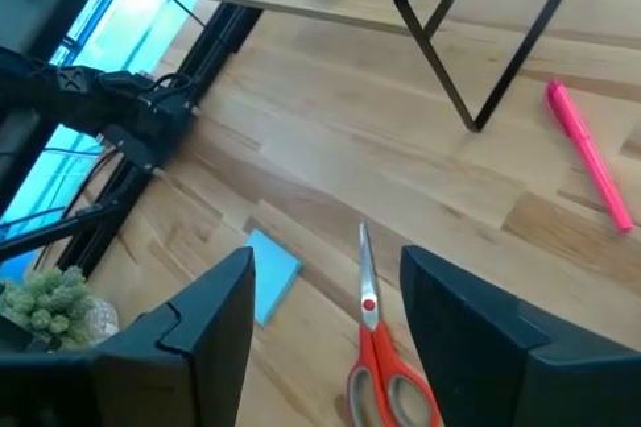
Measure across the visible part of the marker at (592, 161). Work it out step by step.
Actual size ≈ 13.5 cm
Endpoints: (548, 83), (631, 229)
Size in pixels = √((631 − 548)² + (229 − 83)²) = 168 px
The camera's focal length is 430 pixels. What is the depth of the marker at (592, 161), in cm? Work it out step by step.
Depth = focal length × actual size / size in pixels = 430 × 13.5 / 168 = 34.6 cm
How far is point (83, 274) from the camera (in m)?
0.647
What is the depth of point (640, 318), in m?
0.281
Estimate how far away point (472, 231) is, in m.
0.361
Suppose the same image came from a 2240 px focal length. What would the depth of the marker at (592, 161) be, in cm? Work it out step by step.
Depth = focal length × actual size / size in pixels = 2240 × 13.5 / 168 = 180.0 cm
